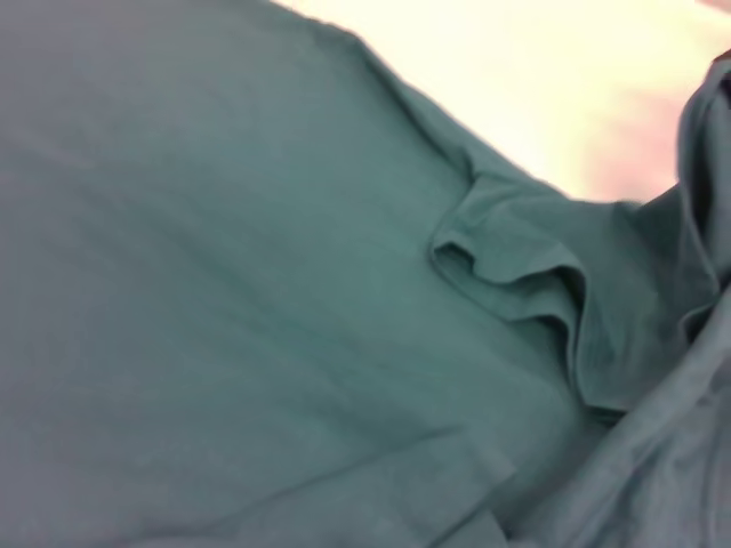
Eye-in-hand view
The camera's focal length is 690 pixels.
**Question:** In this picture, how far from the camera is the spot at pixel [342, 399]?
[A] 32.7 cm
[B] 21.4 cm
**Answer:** [A]

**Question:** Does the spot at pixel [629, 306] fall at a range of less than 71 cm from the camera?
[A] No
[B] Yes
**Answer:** [B]

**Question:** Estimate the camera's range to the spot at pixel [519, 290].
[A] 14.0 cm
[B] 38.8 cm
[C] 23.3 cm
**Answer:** [B]

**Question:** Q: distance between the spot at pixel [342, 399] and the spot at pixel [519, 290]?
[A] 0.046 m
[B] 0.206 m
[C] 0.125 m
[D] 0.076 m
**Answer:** [C]

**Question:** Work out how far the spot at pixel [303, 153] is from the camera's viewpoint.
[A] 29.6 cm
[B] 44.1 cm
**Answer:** [B]

